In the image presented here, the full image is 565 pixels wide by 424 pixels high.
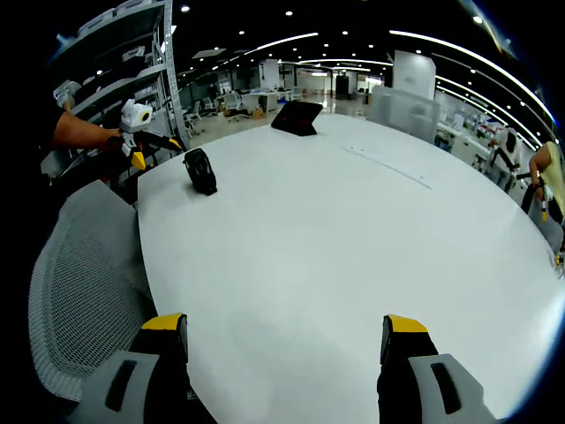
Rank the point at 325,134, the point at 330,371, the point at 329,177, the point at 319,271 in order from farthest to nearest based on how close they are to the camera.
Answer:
the point at 325,134 > the point at 329,177 > the point at 319,271 > the point at 330,371

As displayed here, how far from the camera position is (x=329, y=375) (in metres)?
0.13

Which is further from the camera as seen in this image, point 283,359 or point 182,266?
point 182,266

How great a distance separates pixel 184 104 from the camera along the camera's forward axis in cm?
416.0

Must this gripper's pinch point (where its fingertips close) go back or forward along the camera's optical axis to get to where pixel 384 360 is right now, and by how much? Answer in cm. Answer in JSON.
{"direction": "back", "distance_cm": 6.1}

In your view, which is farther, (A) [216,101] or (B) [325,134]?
(A) [216,101]

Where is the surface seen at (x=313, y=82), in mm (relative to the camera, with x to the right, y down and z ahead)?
(908, -4473, 4600)

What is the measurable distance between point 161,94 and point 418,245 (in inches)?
80.93

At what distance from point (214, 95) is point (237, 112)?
4.969 feet

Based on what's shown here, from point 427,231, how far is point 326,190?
20.7cm

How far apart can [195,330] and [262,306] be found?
0.08 m

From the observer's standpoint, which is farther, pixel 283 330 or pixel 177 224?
pixel 177 224

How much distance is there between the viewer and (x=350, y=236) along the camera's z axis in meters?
0.26

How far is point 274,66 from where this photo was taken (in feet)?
13.96

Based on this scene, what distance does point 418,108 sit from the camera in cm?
74.3

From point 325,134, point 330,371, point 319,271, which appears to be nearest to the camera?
point 330,371

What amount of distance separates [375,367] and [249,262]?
0.20 metres

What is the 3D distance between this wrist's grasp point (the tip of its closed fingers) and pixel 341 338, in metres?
0.09

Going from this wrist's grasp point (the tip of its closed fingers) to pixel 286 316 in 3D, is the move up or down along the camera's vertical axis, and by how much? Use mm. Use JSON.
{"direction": "down", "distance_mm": 37}

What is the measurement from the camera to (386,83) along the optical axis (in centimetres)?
354.7

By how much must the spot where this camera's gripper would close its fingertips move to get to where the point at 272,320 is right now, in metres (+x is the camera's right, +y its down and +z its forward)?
(-0.018, 0.040, 0.056)

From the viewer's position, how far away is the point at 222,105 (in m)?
4.24

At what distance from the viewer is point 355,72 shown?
13.300ft

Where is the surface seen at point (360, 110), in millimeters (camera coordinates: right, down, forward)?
(1885, -2838, 3765)

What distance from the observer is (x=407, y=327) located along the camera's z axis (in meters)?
0.08

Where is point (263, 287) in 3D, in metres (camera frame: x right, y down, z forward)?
(-0.025, 0.074, 0.211)

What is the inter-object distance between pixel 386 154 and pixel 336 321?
0.50 metres
